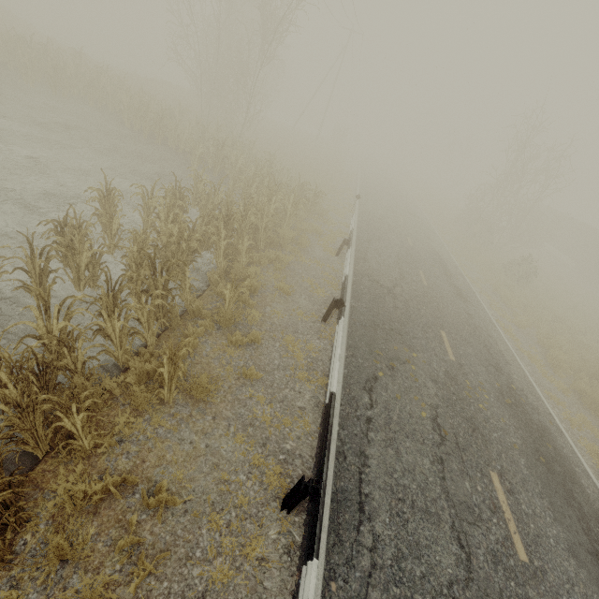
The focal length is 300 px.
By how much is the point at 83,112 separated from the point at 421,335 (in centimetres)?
1950

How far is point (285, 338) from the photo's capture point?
7449mm

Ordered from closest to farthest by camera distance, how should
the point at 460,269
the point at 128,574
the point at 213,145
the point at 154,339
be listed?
the point at 128,574, the point at 154,339, the point at 213,145, the point at 460,269

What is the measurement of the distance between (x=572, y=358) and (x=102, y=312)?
18.7 m

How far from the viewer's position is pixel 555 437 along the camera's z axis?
841cm

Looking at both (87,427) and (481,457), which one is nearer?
(87,427)

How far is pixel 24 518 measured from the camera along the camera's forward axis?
3457mm

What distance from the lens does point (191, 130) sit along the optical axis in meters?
16.2

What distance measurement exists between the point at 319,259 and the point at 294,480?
854cm

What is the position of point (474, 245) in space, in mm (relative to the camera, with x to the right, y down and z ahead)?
(15070, -4621, 25719)

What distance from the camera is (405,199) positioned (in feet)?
102

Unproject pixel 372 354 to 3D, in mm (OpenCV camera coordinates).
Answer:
(1993, 1485, 8125)

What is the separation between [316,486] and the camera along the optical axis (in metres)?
4.09

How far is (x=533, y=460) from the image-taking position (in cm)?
721

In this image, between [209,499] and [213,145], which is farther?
[213,145]

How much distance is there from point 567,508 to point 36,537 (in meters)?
9.44

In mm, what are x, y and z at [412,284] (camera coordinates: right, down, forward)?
(4939, -676, 13117)

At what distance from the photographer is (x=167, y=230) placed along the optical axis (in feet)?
23.1

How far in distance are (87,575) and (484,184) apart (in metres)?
33.2

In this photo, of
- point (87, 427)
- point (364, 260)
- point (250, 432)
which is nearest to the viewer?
point (87, 427)

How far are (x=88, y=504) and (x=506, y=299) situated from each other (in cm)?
1979

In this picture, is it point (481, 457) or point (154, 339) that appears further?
point (481, 457)
